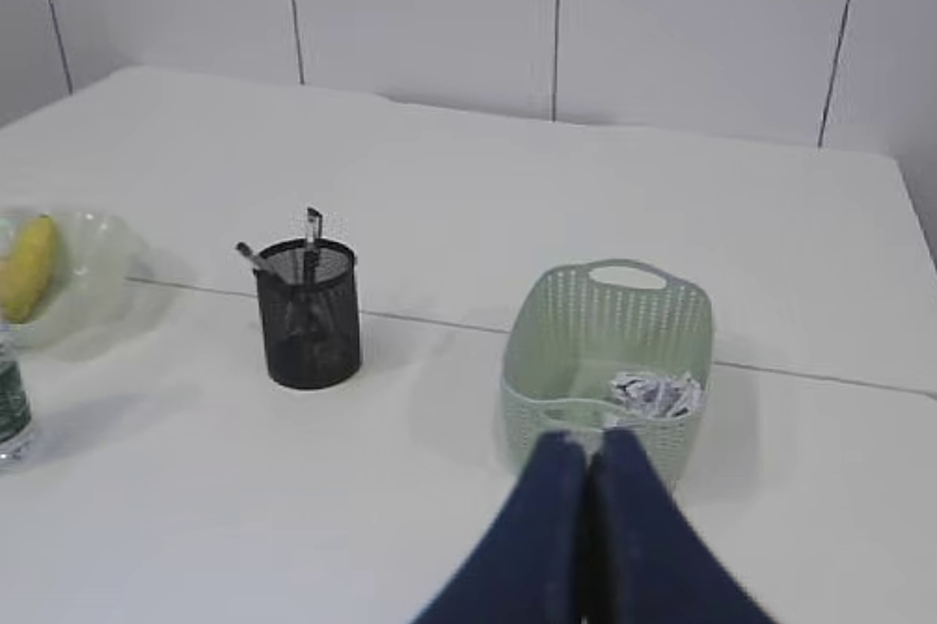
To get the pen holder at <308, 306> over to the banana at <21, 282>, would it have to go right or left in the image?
left
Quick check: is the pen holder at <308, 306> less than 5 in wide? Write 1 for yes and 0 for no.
1
